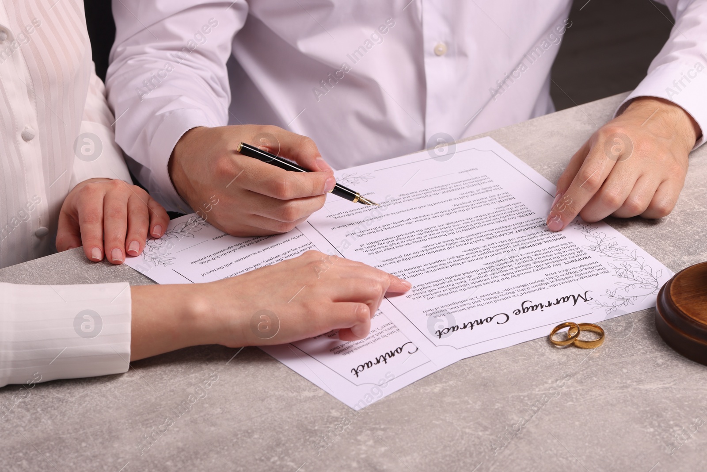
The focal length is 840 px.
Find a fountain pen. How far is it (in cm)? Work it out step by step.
Pixel: (296, 167)
Endpoints: (238, 145), (377, 205)
Size in pixels = sqrt((377 - 238)**2 + (205 - 145)**2) = 151 px
Actual size ~ 13.2 cm
Depth = focal length * actual size / size in pixels = 840 * 13.2 / 151 = 73.4 cm
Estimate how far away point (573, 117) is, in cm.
91.1
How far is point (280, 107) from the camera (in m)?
1.039
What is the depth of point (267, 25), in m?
0.996
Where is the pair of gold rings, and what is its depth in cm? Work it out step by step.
Pixel: (576, 333)
Endpoints: (550, 334), (603, 335)
Size in pixels = sqrt((603 - 550)**2 + (335 - 334)**2) = 53 px
Actual size ~ 3.9 cm
Depth = focal length * actual size / size in pixels = 840 * 3.9 / 53 = 61.8 cm
